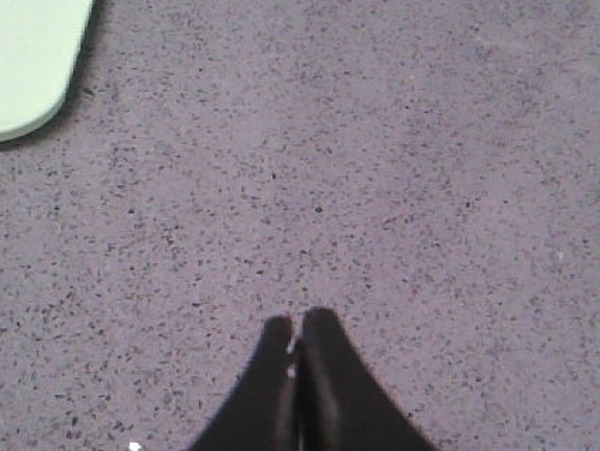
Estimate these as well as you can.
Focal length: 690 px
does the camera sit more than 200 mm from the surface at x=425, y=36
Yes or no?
Yes
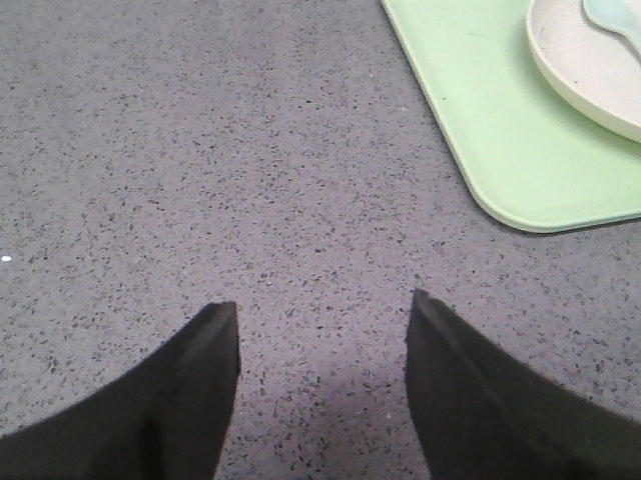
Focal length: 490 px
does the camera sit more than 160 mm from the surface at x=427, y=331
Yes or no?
No
